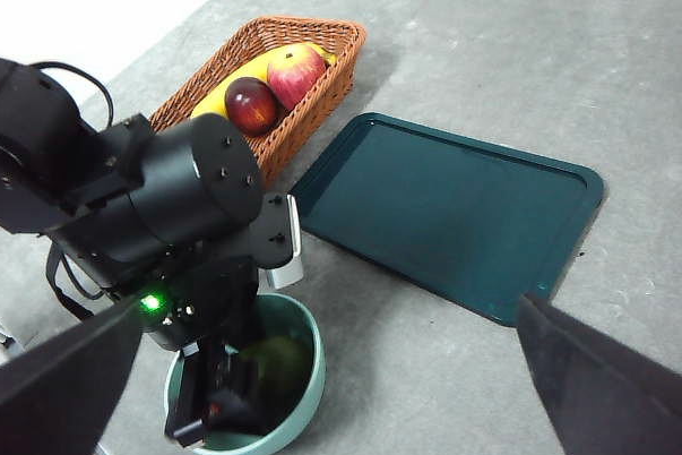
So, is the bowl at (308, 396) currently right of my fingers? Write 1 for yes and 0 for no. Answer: 0
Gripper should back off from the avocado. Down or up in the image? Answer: up
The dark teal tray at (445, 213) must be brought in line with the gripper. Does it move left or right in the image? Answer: left
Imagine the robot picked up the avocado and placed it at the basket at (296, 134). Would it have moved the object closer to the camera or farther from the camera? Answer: farther
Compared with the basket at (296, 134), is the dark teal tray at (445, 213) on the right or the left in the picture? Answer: right
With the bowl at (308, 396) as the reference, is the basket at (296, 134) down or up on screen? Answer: up
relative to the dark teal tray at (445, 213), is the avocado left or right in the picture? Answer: left
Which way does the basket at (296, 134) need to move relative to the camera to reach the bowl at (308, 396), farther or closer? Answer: closer
